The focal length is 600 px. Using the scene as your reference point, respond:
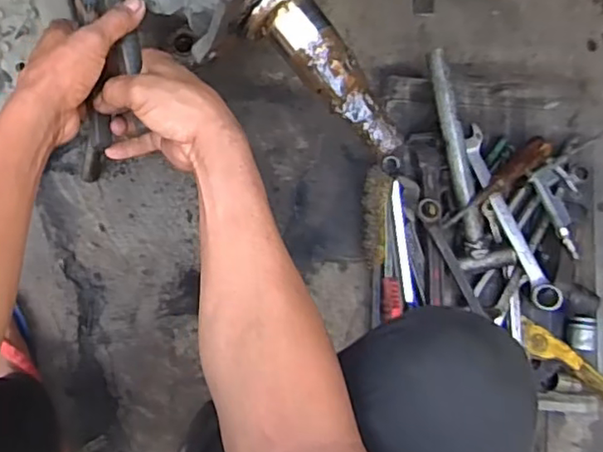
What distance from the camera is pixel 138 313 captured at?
798mm

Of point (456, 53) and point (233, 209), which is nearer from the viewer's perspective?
point (233, 209)

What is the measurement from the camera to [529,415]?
1.414 feet

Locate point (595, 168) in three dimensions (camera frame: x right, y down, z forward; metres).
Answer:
(0.401, -0.080, 0.926)

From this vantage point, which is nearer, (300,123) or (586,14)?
(300,123)

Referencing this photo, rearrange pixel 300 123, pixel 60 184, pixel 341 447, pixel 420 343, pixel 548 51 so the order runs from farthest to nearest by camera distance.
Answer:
pixel 548 51
pixel 300 123
pixel 60 184
pixel 420 343
pixel 341 447

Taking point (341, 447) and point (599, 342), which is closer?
point (341, 447)

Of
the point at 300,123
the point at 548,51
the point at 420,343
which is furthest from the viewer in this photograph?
the point at 548,51

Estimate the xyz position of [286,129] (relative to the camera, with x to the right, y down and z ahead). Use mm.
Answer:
(-28, -141, 887)

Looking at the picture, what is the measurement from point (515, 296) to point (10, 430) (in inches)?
26.25

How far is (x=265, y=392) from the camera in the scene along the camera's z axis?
38.8cm

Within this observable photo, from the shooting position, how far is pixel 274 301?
1.343 feet

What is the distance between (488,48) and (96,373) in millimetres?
738

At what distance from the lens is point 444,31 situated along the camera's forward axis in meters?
0.95

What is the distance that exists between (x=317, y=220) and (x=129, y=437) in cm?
39.8

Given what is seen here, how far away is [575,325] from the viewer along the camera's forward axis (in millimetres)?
887

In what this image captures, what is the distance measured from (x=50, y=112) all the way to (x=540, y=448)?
2.572 ft

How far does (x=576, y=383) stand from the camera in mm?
871

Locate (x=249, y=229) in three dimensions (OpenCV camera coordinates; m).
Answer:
(-0.040, 0.002, 0.427)

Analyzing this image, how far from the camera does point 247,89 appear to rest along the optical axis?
0.87m

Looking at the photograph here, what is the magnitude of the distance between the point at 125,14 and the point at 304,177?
17.75 inches

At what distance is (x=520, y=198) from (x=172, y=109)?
627 mm

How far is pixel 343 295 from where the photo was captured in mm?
862
